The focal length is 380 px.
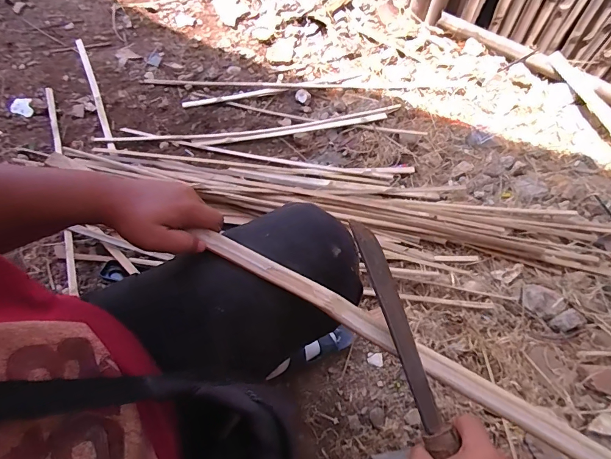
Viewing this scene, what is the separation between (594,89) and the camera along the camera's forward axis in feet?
3.695

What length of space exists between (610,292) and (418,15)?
1.029 m

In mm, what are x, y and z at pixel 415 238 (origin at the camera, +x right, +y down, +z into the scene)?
(264, 23, 915)

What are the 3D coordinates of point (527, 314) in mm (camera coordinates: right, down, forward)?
(486, 184, 834)

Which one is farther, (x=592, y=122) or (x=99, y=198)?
(x=592, y=122)

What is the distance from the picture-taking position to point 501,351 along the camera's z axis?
77.3 centimetres

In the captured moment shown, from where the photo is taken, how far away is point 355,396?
2.566ft

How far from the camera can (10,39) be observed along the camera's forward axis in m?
1.357

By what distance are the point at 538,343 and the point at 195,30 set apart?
4.708ft

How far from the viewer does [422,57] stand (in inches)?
48.92

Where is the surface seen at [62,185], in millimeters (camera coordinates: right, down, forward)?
(-259, -47, 406)

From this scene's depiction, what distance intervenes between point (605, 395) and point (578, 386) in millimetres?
52

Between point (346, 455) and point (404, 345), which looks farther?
point (346, 455)

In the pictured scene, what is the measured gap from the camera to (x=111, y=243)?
903mm

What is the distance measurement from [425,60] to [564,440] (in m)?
1.168

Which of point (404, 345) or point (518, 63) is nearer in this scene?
point (404, 345)

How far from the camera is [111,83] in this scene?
1.233m

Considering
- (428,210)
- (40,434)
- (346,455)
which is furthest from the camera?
(428,210)

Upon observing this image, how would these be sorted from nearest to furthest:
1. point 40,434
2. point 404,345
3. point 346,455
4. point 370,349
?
point 40,434 < point 404,345 < point 346,455 < point 370,349

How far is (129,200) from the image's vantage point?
1.357ft

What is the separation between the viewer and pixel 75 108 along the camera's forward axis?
46.42 inches

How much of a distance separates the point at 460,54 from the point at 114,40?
1.187m

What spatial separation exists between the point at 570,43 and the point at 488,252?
728mm
